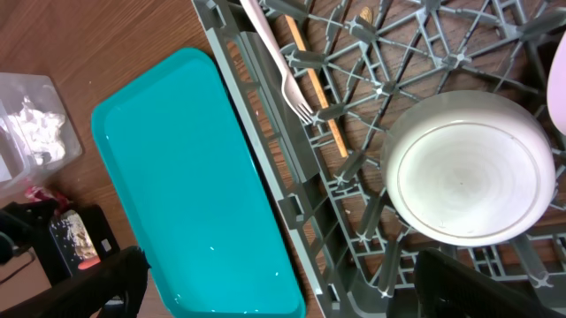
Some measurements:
Question: camera to point (195, 173) distance pls
Answer: 43.1 cm.

Question: Which of these is closer to the viewer: point (176, 255) or point (526, 173)?
Answer: Point (526, 173).

Question: Give the depth of point (285, 304) relative to the camera.
Answer: 41.4 cm.

Question: Where along the depth axis is point (466, 99), counting from the camera?
Answer: 19.1 cm.

Question: Between point (531, 219) and point (195, 173), what's the distance?
Answer: 38.2 cm.

Question: please estimate depth for point (531, 219)
Answer: 18.0 cm.

